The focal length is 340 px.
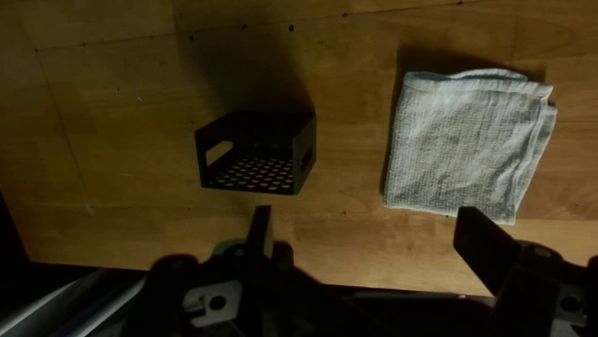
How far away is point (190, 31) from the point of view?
0.526 metres

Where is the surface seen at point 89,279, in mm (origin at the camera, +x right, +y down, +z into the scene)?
(-880, 453, 1433)

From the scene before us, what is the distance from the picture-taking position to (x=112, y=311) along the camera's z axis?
1.031 meters

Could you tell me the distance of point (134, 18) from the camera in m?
0.538

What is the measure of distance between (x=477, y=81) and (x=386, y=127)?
5.20 inches

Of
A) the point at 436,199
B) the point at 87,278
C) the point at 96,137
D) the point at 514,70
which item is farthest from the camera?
the point at 87,278

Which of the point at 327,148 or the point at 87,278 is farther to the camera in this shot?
the point at 87,278

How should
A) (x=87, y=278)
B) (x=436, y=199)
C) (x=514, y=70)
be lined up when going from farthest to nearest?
(x=87, y=278)
(x=436, y=199)
(x=514, y=70)

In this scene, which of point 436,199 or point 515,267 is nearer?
point 515,267

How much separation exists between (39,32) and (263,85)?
15.93 inches

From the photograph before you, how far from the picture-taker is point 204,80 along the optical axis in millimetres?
549

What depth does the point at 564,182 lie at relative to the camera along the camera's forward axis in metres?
0.487

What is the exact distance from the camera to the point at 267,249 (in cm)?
13.4

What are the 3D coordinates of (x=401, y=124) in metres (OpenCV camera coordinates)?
(0.145, -0.067, 0.492)

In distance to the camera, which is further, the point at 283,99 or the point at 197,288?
the point at 283,99

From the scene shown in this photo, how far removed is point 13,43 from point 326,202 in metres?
0.616

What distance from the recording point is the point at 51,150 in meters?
0.667

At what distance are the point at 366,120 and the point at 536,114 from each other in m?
0.221

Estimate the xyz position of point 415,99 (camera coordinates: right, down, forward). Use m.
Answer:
(0.157, -0.097, 0.470)

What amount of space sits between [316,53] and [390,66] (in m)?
0.106

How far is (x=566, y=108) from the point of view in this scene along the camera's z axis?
45.3 centimetres

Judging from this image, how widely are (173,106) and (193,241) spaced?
10.49 inches

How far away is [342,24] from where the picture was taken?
0.474 metres
